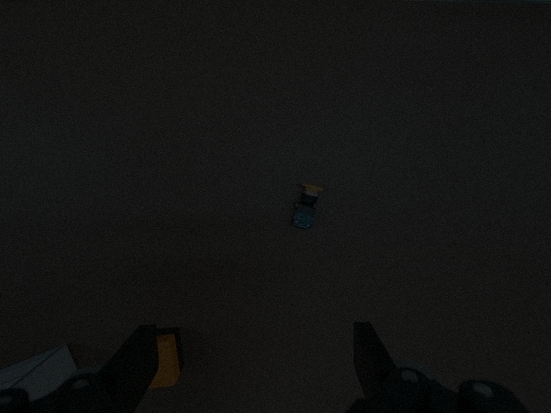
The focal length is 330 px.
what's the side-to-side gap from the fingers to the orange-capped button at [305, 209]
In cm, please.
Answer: right by 6.2
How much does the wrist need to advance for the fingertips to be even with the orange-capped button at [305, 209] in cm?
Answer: 41.4
